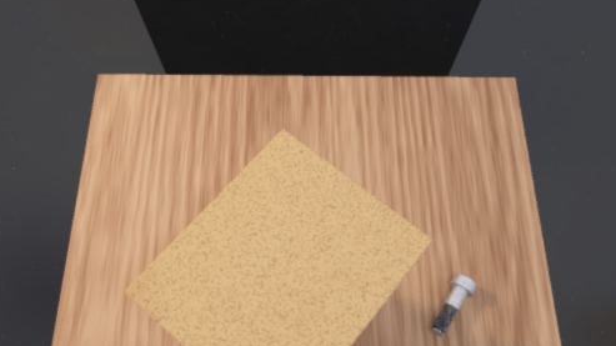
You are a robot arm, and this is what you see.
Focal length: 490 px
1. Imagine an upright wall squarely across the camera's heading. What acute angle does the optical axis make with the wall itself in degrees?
around 26 degrees
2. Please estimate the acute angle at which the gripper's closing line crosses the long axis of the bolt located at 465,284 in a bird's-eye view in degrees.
around 58 degrees
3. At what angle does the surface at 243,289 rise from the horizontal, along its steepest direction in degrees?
around 0 degrees
